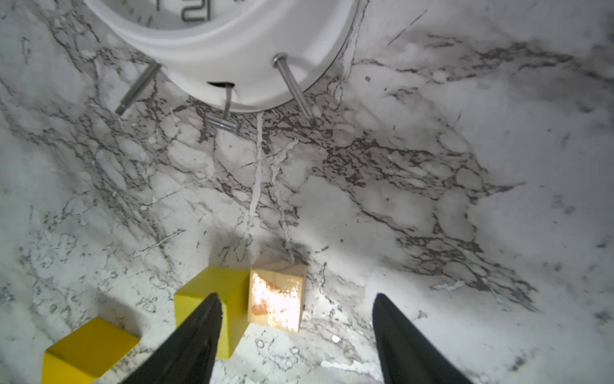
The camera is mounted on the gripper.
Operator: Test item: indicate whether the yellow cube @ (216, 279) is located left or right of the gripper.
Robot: left
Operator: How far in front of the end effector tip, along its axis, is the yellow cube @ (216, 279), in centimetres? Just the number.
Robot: 2.5
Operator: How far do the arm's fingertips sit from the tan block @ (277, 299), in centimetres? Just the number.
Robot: 2.3
